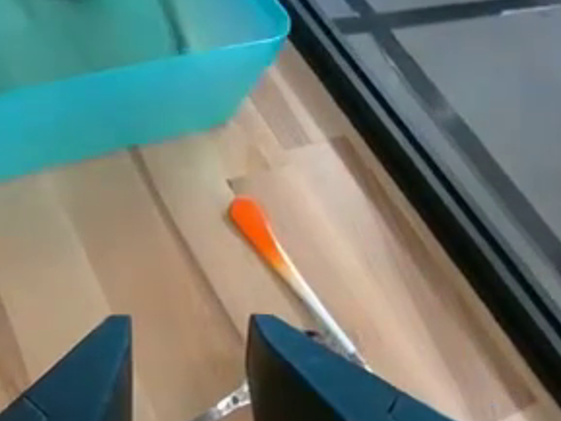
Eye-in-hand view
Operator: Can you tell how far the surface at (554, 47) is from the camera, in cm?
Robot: ~221.1 cm.
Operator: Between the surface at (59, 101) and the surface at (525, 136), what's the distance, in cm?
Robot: ~180.5 cm.
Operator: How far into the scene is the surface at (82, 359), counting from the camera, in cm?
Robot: ~8.2 cm.
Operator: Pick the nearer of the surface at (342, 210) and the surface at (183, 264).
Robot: The surface at (183, 264).
